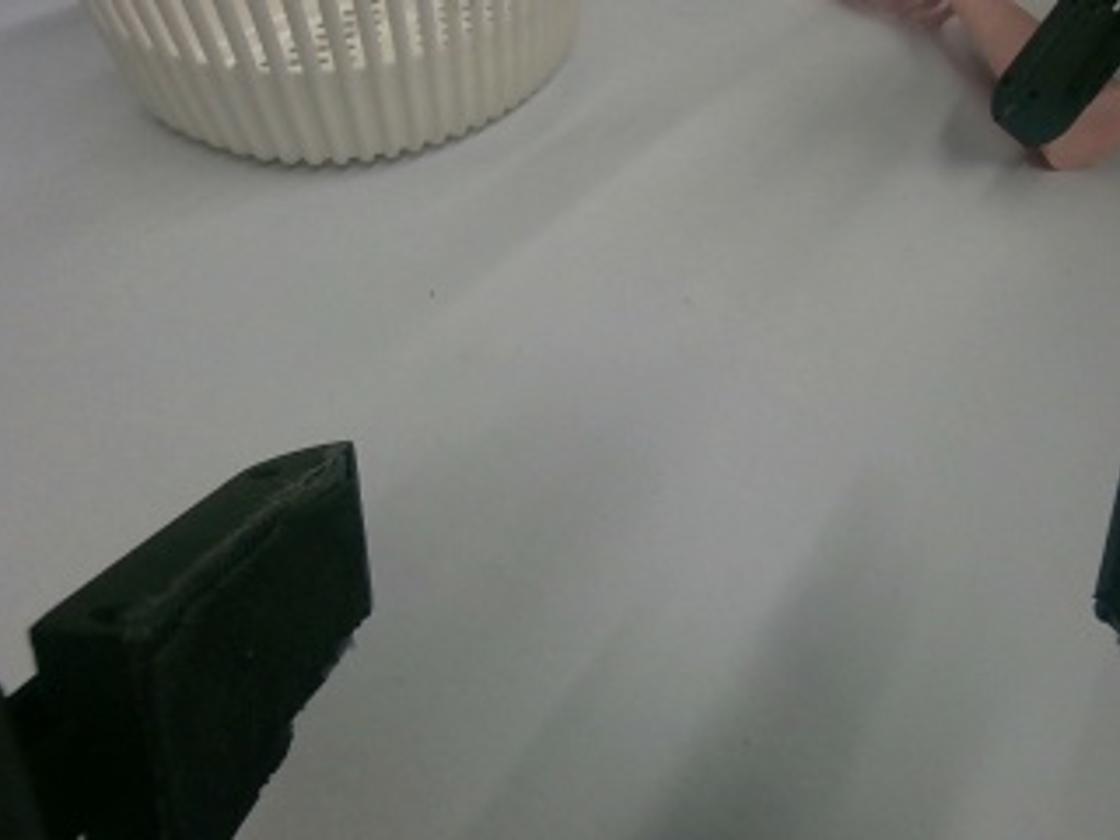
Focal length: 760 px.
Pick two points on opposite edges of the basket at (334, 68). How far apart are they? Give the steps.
Physical span ≈ 11.8 cm
Edges: (127, 82), (544, 82)
Span in the image = 544 - 127 = 417 px
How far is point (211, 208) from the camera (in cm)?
21.0
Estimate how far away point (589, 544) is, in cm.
16.0
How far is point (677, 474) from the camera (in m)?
0.172
